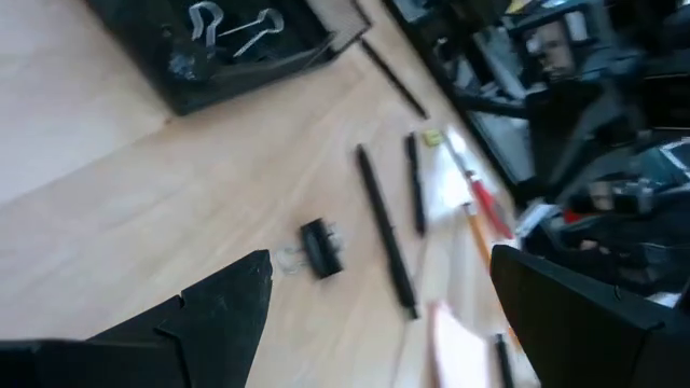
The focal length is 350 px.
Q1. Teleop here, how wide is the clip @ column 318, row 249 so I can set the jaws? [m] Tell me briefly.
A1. For the clip @ column 318, row 249, the width is 0.016m.

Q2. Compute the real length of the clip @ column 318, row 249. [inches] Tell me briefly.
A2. The length of the clip @ column 318, row 249 is about 1.3in.

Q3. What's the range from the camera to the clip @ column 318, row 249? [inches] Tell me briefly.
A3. The clip @ column 318, row 249 has a depth from the camera of 7.7in.

